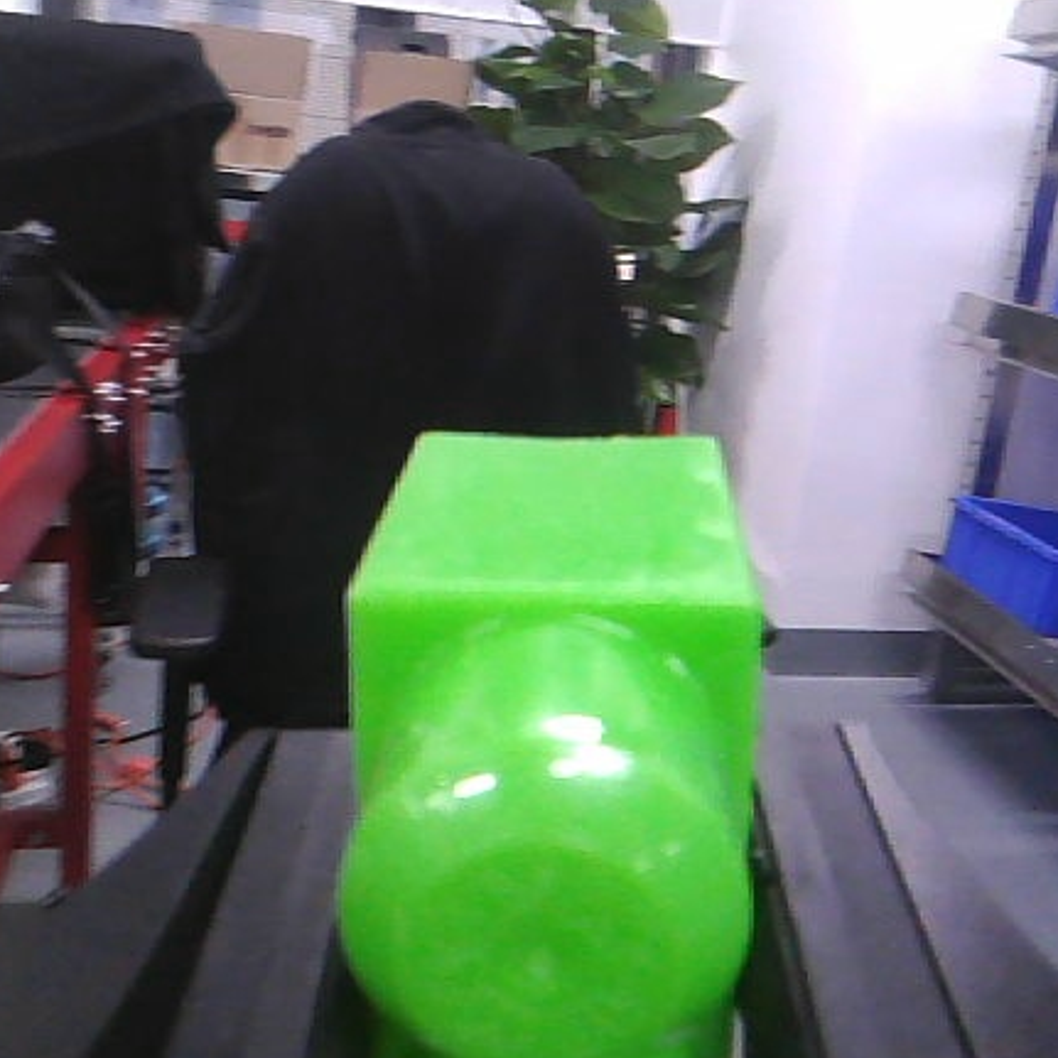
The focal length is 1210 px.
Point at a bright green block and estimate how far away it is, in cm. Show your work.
Position in the image: (551, 661)
Edges: (353, 764), (753, 777)
Span in pixels = sqrt((753 - 353)^2 + (777 - 764)^2) = 400 px
Physical span ≈ 2.9 cm
Depth = focal length * physical span / span in pixels = 1210 * 2.9 / 400 = 8.8 cm
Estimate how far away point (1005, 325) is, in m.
2.250
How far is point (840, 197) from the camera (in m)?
2.435
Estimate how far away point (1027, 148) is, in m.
2.377
